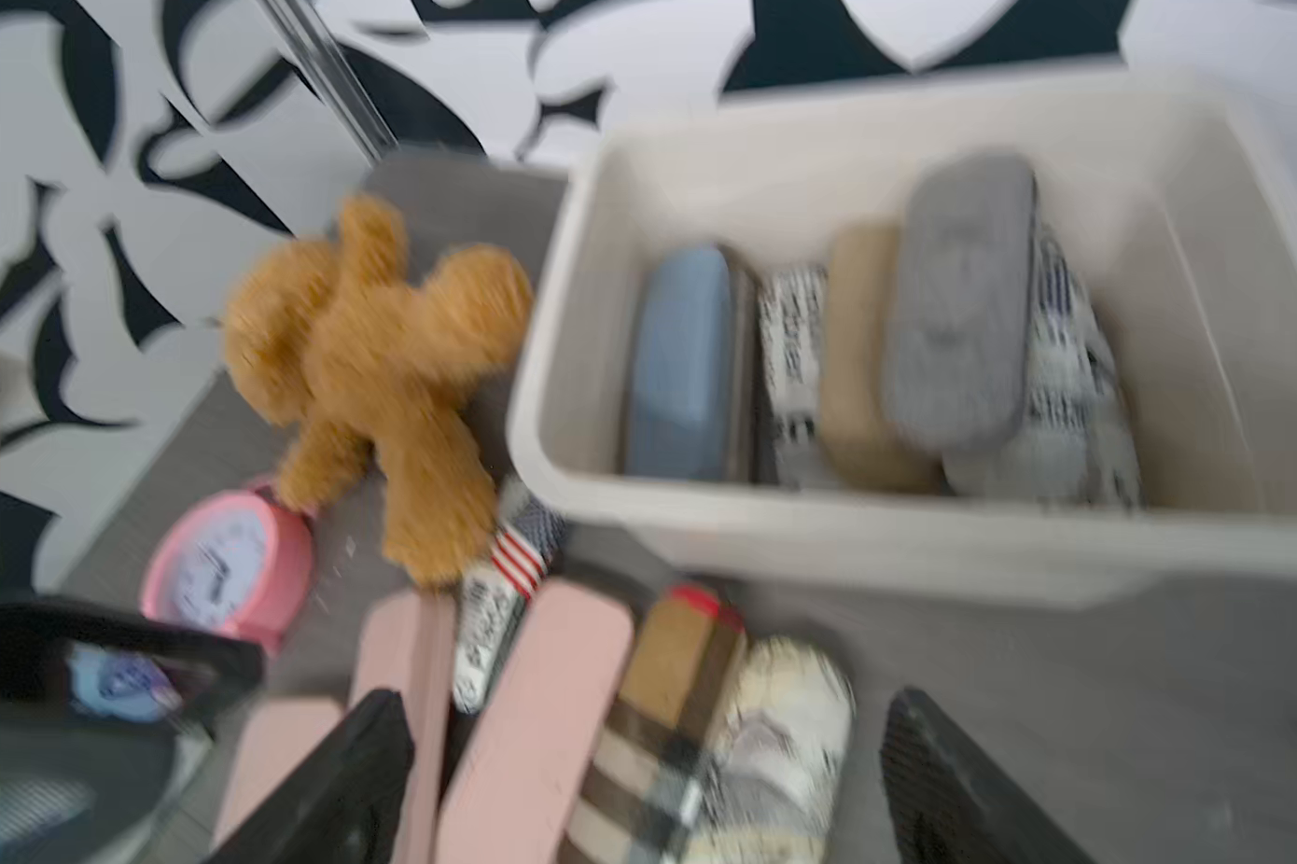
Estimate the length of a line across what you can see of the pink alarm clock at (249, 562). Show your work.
Real size ≈ 11.6 cm
Edges: (163, 538), (310, 580)
Apparent size = √((310 − 163)² + (580 − 538)²) = 153 px
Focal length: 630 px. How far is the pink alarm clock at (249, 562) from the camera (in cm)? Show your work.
Distance = focal length × real size ÷ apparent size = 630 × 11.6 ÷ 153 = 47.8 cm
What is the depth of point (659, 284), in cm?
39.3
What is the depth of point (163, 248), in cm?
58.7
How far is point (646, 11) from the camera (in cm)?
49.9
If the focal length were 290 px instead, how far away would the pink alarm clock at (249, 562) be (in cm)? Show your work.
Distance = focal length × real size ÷ apparent size = 290 × 11.6 ÷ 153 = 22.0 cm
